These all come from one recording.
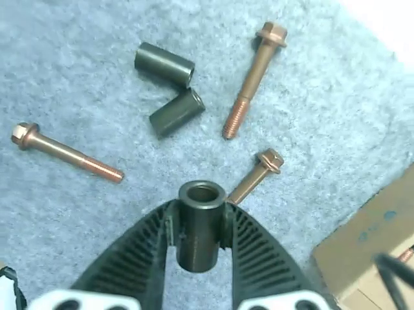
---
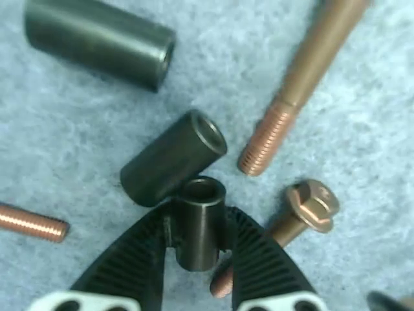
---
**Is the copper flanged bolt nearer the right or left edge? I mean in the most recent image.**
right

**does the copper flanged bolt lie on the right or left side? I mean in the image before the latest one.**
right

